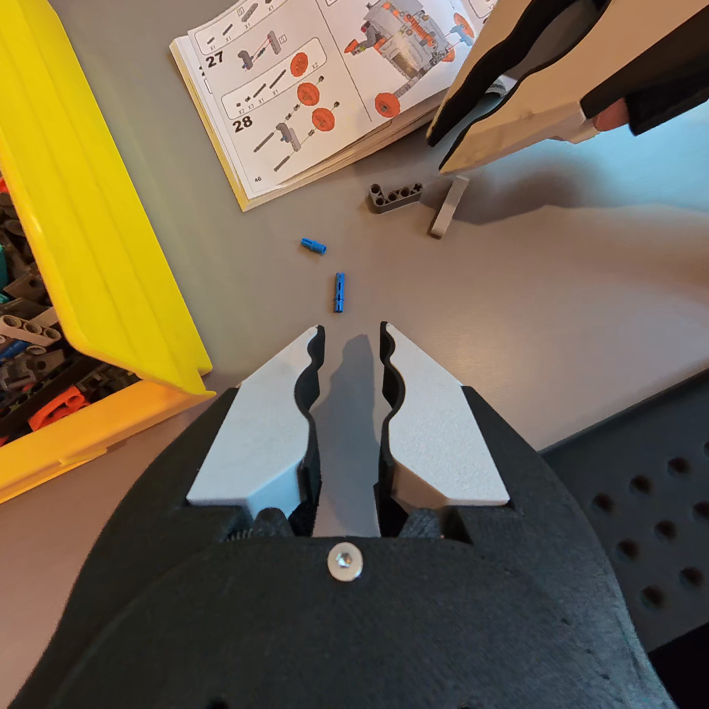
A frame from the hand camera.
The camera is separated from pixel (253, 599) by 4.6 cm.
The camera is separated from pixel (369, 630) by 4.3 cm.
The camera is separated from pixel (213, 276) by 18.4 cm.
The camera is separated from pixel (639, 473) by 15.0 cm.
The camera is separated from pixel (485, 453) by 7.3 cm.
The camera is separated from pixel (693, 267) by 18.0 cm.
